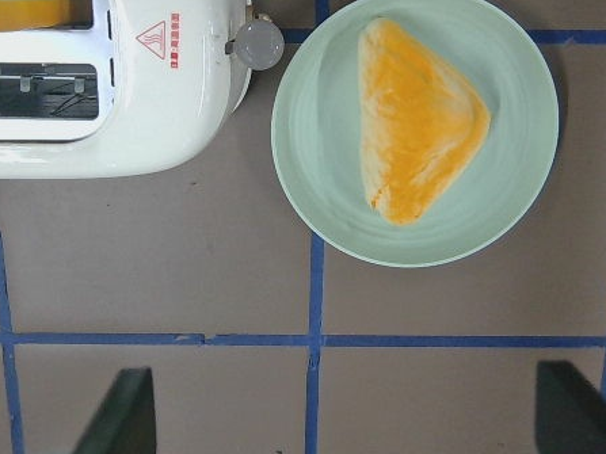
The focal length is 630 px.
**how much do we translate the arm in the plane perpendicular to the gripper's axis to target the knob
Use cm.**
2.9 left / 9.7 up

**What's the depth of the knob in this frame (cm)? Leave out the unit.**
30.7

